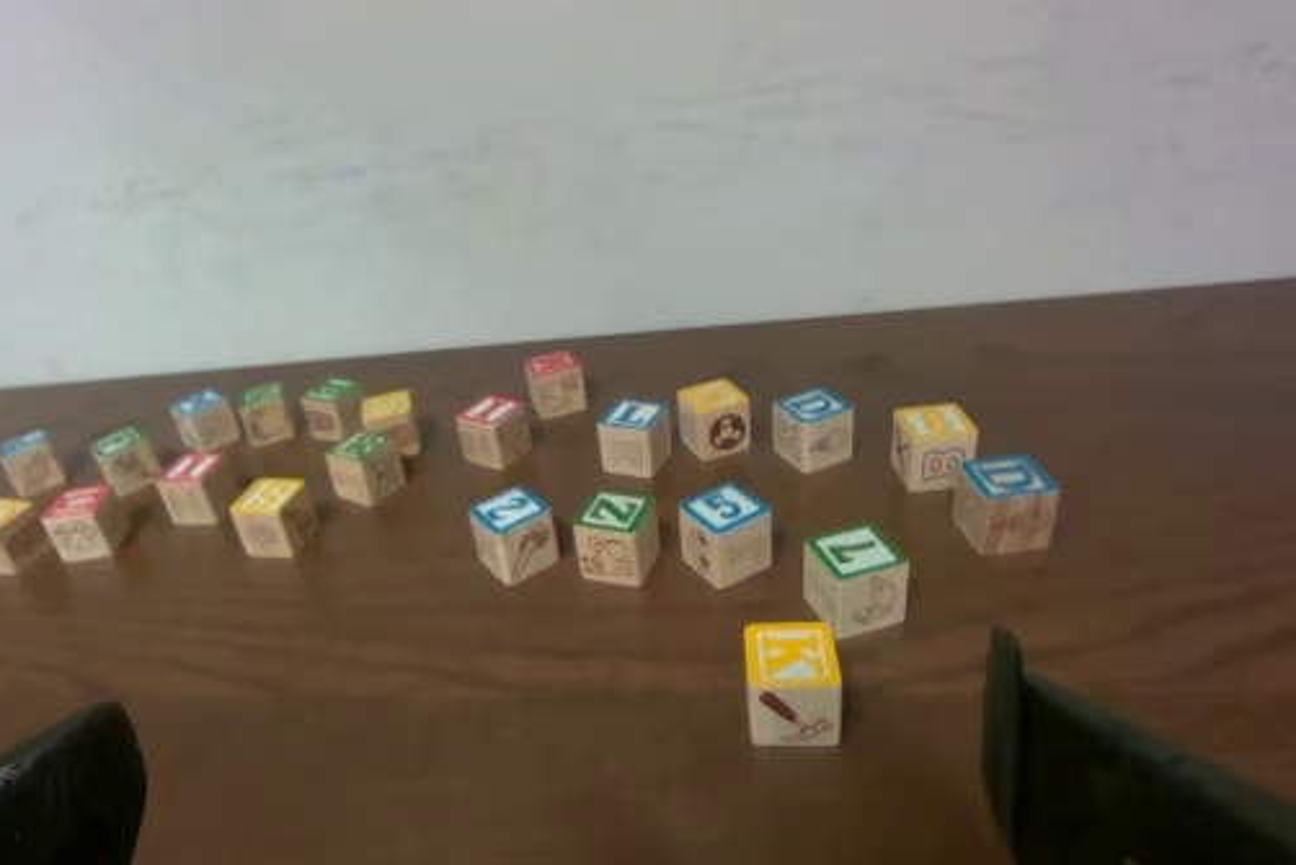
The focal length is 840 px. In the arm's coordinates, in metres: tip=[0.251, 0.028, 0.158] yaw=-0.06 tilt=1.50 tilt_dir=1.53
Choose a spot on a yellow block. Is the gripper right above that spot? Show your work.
Yellow block: at (791, 654)
Going straight down, the gripper lands: below the picture
Error right in the picture ≈ 0.064 m
Error up in the picture ≈ 0.156 m
Picture right, in the arm's axes = (cos(yaw), sin(yaw)) = (cos(-0.06), sin(-0.06)) = (0.998, -0.060)
Picture up, in the arm's axes = (-sin(yaw), cos(yaw)) = (0.060, 0.998)
Move = error right × picture right + error up × picture up = 0.064 × (0.998, -0.060) + 0.156 × (0.060, 0.998) = (0.073, 0.152) m
New position = tip + move = (0.251, 0.028) + (0.073, 0.152) = (0.324, 0.180) m
Length of the move = √(0.073² + 0.152²) = 0.169 m
Lined up (within 0.02 m)? 0.169 ≥ 0.02, so no
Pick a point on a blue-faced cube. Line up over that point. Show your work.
Blue-faced cube: at (1008, 489)
Going straight down, the gripper lands: below the picture
Error right in the picture ≈ 0.173 m
Error up in the picture ≈ 0.236 m
Picture right, in the arm's axes = (cos(yaw), sin(yaw)) = (cos(-0.06), sin(-0.06)) = (0.998, -0.060)
Picture up, in the arm's axes = (-sin(yaw), cos(yaw)) = (0.060, 0.998)
Move = error right × picture right + error up × picture up = 0.173 × (0.998, -0.060) + 0.236 × (0.060, 0.998) = (0.187, 0.225) m
New position = tip + move = (0.251, 0.028) + (0.187, 0.225) = (0.438, 0.253) m
Length of the move = √(0.187² + 0.225²) = 0.293 m
Lined up before moving (within 0.02 m)? 0.293 ≥ 0.02, so no
